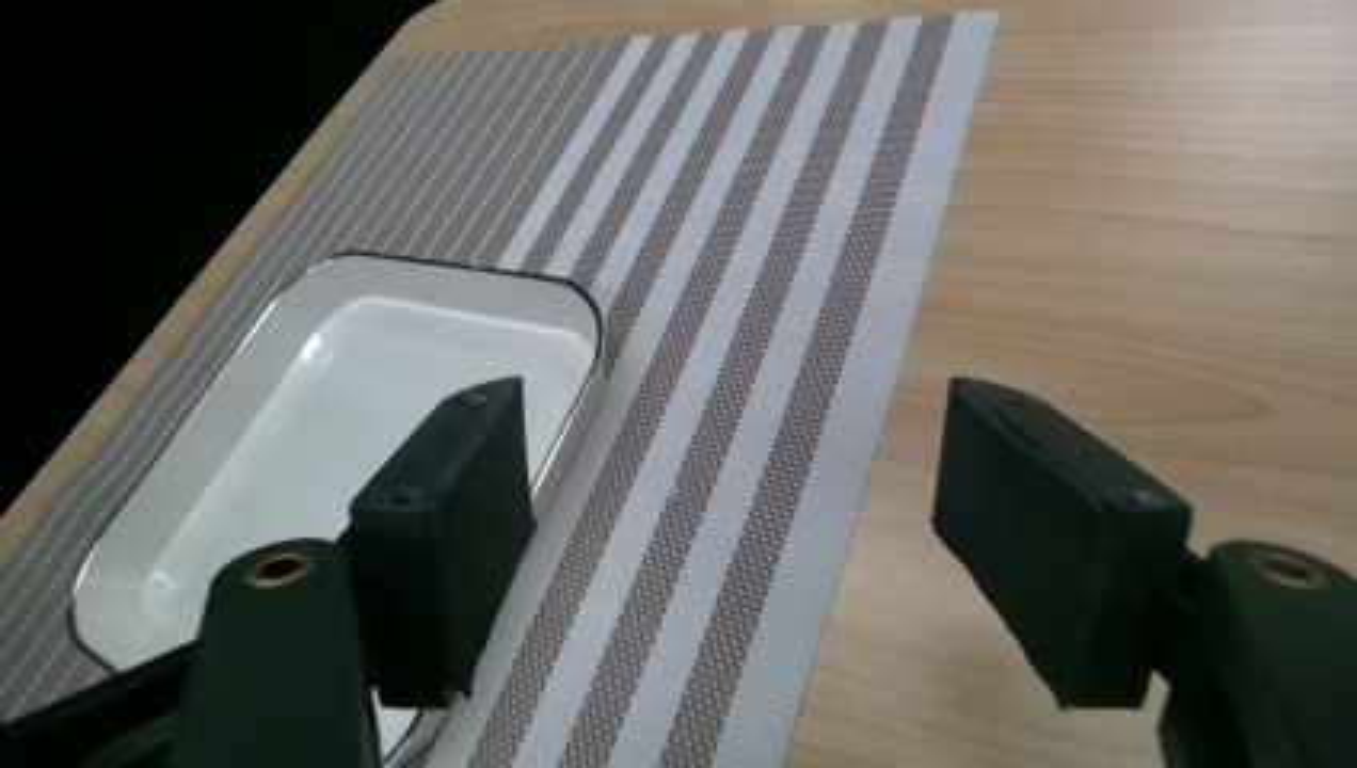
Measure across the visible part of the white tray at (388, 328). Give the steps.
True size ≈ 17.0 cm
Opposite edges: (126, 500), (601, 326)
Size in the image = √((601 - 126)² + (500 - 326)²) = 506 px
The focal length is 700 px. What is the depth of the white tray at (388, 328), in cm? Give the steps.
Distance from the camera = focal length · true size / size in the image = 700 · 17.0 / 506 = 23.5 cm
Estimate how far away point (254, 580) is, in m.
0.07
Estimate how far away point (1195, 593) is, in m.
0.07
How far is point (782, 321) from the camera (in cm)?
20.2
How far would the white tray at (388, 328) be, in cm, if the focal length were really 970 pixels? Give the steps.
Distance from the camera = focal length · true size / size in the image = 970 · 17.0 / 506 = 32.6 cm
